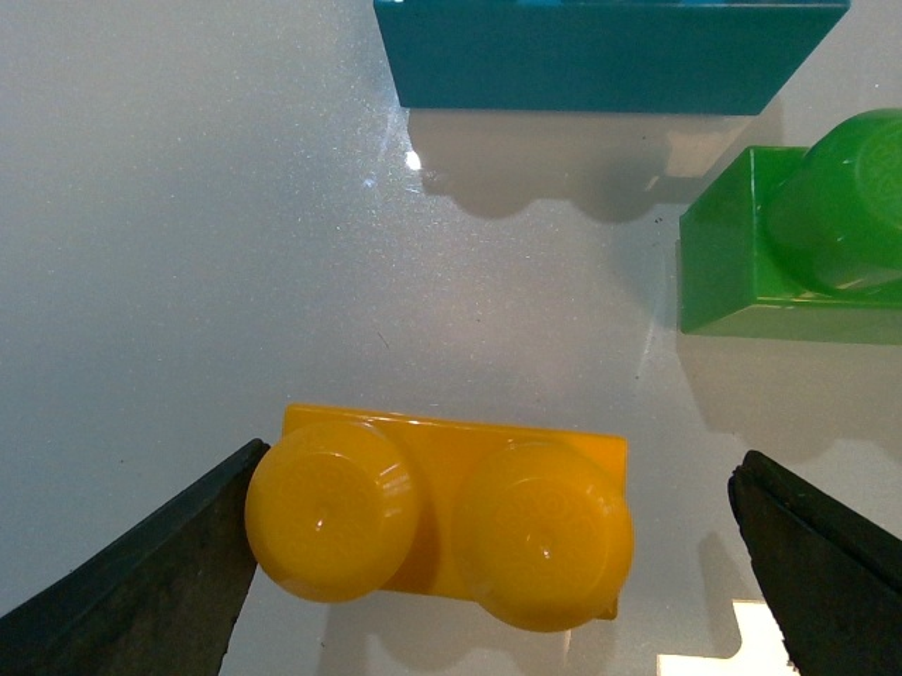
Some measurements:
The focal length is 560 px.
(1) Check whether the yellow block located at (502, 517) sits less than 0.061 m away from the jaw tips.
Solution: Yes
